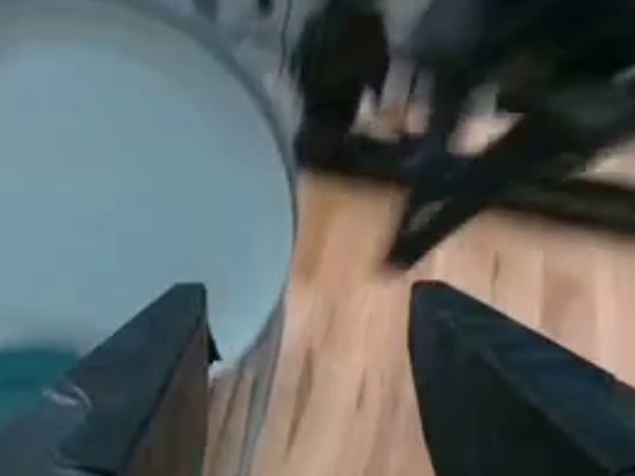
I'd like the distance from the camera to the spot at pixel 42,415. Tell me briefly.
About 6.8 cm from the camera.
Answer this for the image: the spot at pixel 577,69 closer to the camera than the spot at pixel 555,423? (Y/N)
N
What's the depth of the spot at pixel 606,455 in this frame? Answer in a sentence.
The spot at pixel 606,455 sits about 6.6 cm away.
